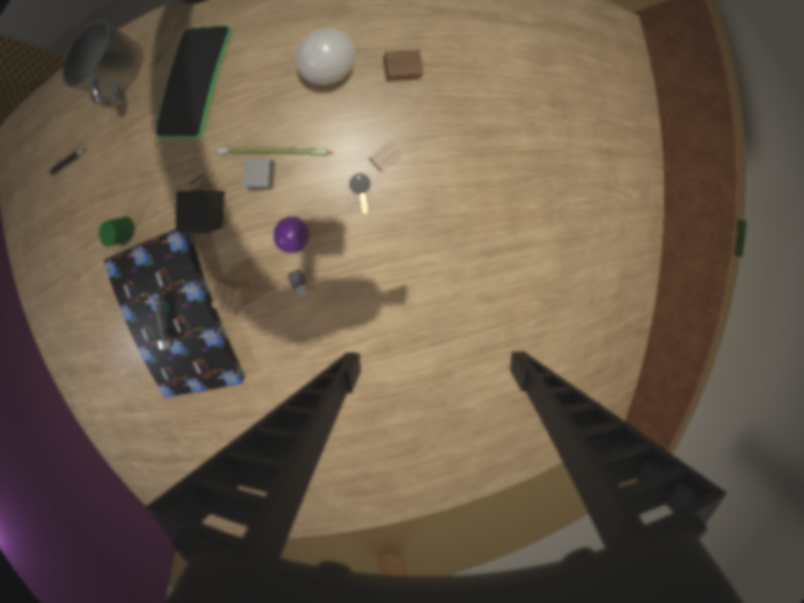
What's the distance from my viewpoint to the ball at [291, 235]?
Looks like 30.6cm.
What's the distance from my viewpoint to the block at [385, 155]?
Looks like 33.1cm.
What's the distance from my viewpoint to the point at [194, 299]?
Looks like 31.4cm.
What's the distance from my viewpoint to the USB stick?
Looks like 35.6cm.
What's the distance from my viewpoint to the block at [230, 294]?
Looks like 31.3cm.
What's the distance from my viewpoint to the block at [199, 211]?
Looks like 26.8cm.
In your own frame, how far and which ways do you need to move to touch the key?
8.0cm left, 10.8cm up and 23.0cm forward to get there.
